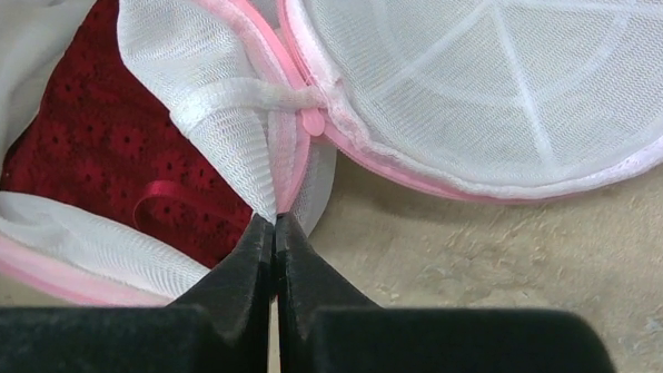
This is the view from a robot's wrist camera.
### Should the jaws be shifted right to match up with the dark red garment near (101, 156)?
A: No
B: Yes
A

### My fingers vs the bag near (501, 42): how far apart, left to right?
A: 87 millimetres left
B: 87 millimetres right
B

### Give the along-axis distance from the fingertip plane to the dark red garment near (101, 156).
A: 88 millimetres
B: 55 millimetres
C: 21 millimetres
D: 34 millimetres
B

### Give the along-axis distance from the fingertip plane to the bag near (501, 42).
A: 73 millimetres
B: 128 millimetres
A

